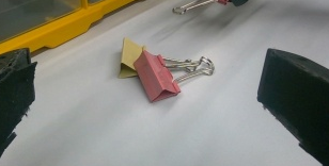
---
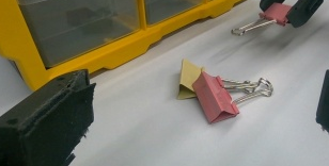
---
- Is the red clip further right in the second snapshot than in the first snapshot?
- yes
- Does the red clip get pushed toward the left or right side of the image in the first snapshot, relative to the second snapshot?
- left
